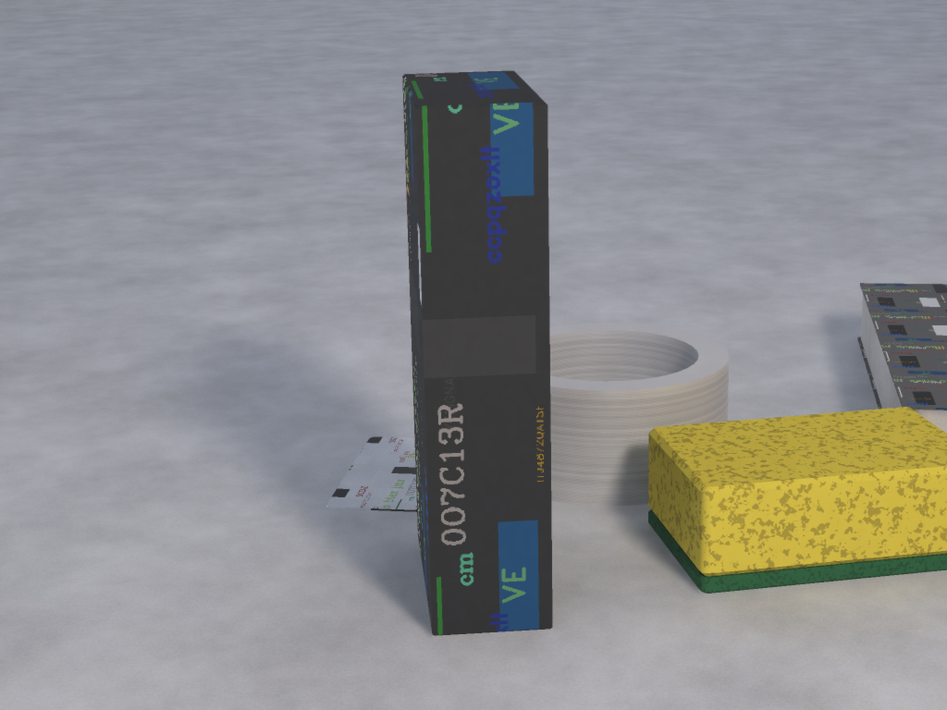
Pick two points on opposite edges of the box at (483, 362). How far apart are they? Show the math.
True size ≈ 18.8 cm
Opposite edges: (474, 72), (493, 631)
Apparent size = √((493 − 474)² + (631 − 72)²) = 559 px
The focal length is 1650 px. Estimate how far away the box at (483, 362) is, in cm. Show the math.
Depth = focal length × true size / apparent size = 1650 × 18.8 / 559 = 55.5 cm
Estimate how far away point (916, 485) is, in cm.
57.7
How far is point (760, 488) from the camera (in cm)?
56.7
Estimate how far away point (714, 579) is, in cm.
57.3
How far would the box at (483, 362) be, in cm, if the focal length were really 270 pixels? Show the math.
Depth = focal length × true size / apparent size = 270 × 18.8 / 559 = 9.1 cm
